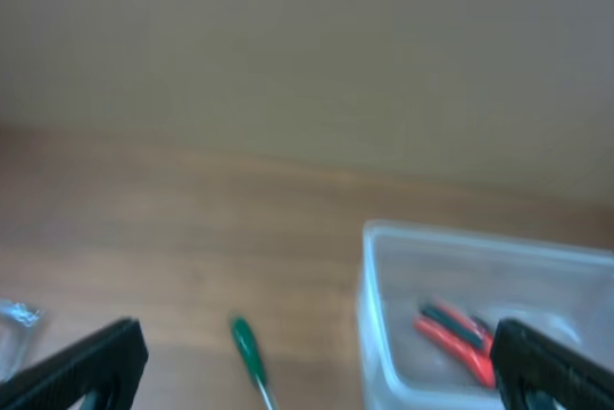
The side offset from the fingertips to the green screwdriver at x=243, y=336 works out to 0.076 m to the left.
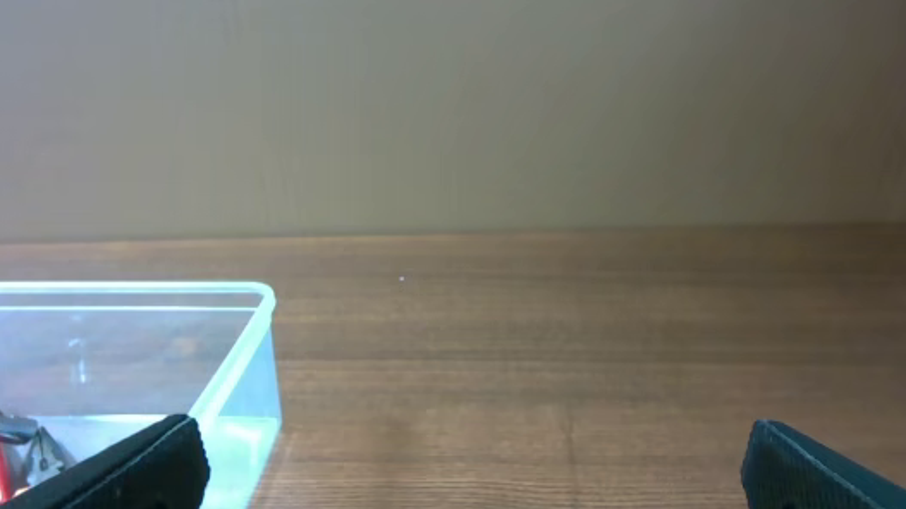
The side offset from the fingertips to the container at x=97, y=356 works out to 0.242 m to the left.
